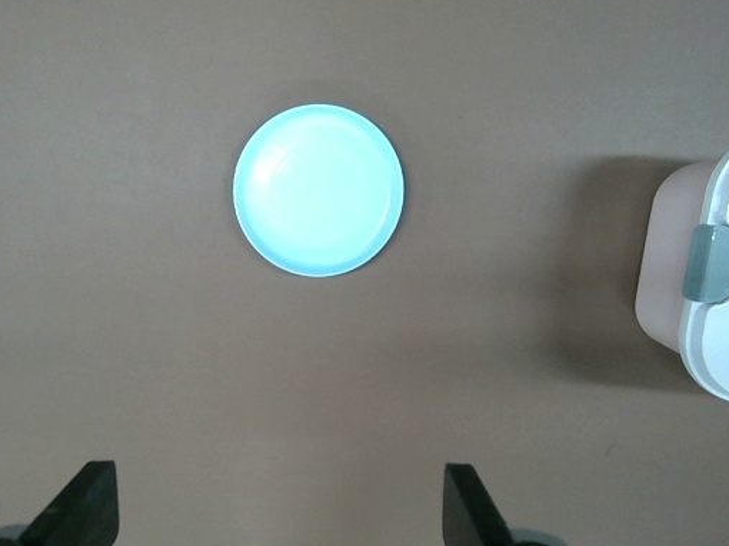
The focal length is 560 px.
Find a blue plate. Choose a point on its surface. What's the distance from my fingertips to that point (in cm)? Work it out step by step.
Where the fingertips would meet: at (279, 494), depth ≈ 16.4 cm
Blue plate: at (318, 177), depth ≈ 60.9 cm
Ahead = object depth - fingertip depth = 60.9 - 16.4 = 44.5 cm
Right of the fingertips ≈ 1.4 cm
Down from the fingertips ≈ -18.0 cm
Total distance = √(ahead² + right² + down²) = √(44.5² + 1.4² + (-18.0)²) = 48.0 cm
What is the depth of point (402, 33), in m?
0.59
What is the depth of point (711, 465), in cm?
64.2
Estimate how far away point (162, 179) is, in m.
0.63
